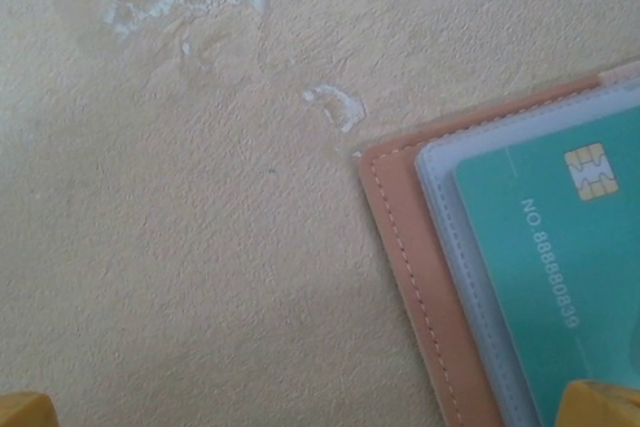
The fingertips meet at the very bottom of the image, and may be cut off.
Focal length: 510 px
Query: How much approach distance remains between the fingertips and the card at column 614, row 266? Report lengths in centimetres. Number only.
Result: 1.9
Query: How much approach distance remains between the fingertips and the holder at column 400, row 242? Report lengths in centimetres. Number only.
Result: 3.3
Query: Calculate the tool-frame translation, excluding approach, that aligns the gripper with the holder at column 400, row 242. Report lengths in centimetres.
Result: right 2.2, up 1.8
Query: gripper has to go right for the card at column 614, row 266? Return a boolean.
Result: True
Query: Should the gripper go up or down in the onboard camera view so it's aimed squarely at the card at column 614, row 266?
Result: up
